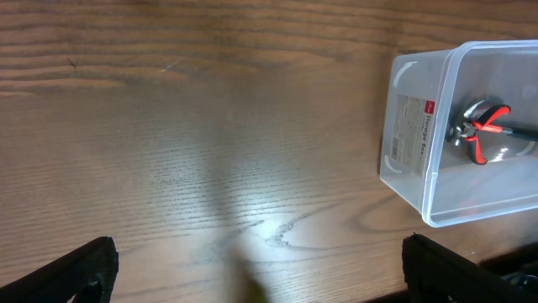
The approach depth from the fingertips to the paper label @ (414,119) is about 20.5 cm.
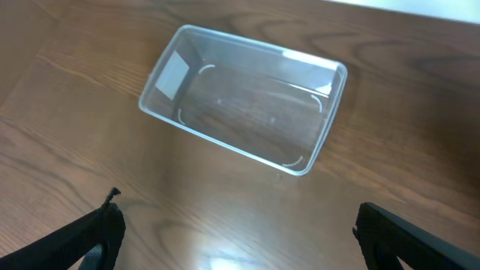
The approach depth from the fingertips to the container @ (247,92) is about 41.6 cm.
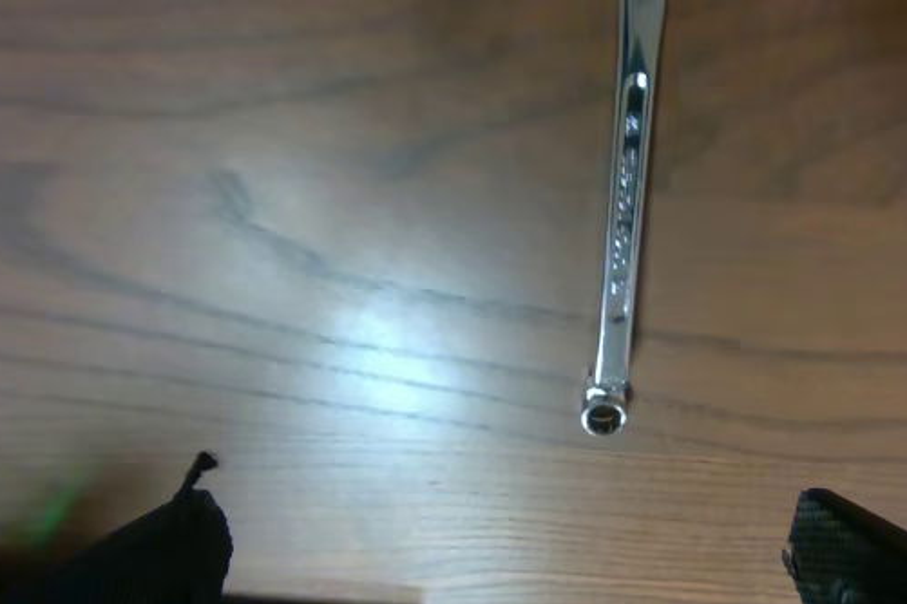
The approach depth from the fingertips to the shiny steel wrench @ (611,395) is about 9.4 cm.
